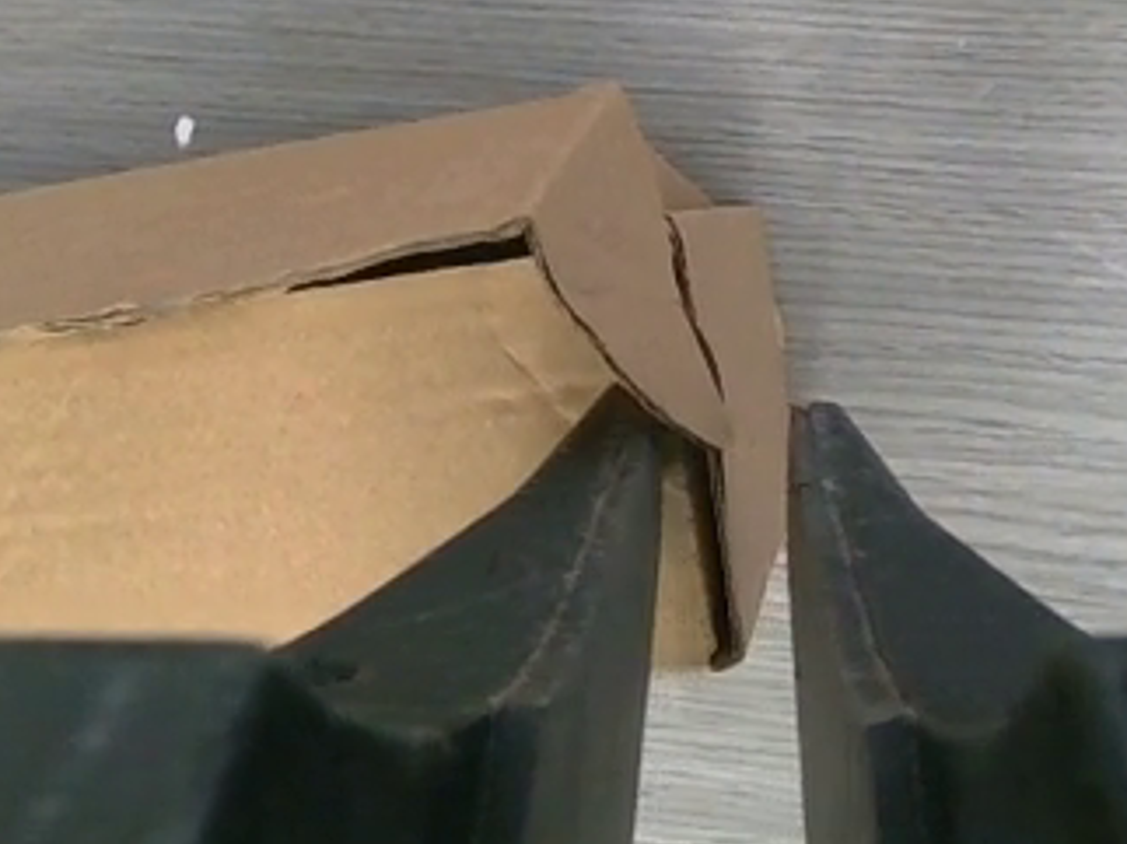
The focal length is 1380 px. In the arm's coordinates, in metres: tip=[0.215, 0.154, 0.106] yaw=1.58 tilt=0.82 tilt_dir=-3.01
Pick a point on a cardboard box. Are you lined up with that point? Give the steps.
Cardboard box: at (12, 422)
Where the gripper would land if it went straight down: (796, 333)
Error right in the image ≈ -0.087 m
Error up in the image ≈ -0.003 m
Image right, in the arm's axes = (cos(yaw), sin(yaw)) = (cos(1.58), sin(1.58)) = (-0.009, 1.000)
Image up, in the arm's axes = (-sin(yaw), cos(yaw)) = (-1.000, -0.009)
Move = error right × image right + error up × image up = -0.087 × (-0.009, 1.000) + (-0.003) × (-1.000, -0.009) = (0.004, -0.087) m
New position = tip + move = (0.215, 0.154) + (0.004, -0.087) = (0.219, 0.067) m
Distance to move = √(0.004² + (-0.087)²) = 0.087 m
Lined up (within 0.02 m)? 0.087 ≥ 0.02, so no
